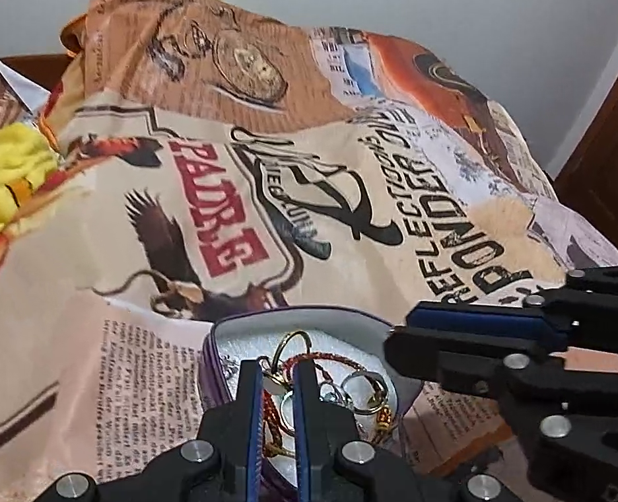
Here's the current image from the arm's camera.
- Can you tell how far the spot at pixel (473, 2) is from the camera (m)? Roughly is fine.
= 1.32
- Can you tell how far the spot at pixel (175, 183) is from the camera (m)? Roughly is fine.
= 0.25
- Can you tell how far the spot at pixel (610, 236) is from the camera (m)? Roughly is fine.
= 1.66
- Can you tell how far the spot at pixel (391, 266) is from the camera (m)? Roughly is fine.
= 0.27
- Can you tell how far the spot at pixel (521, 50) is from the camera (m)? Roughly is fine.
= 1.51
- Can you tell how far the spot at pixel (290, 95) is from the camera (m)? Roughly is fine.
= 0.57
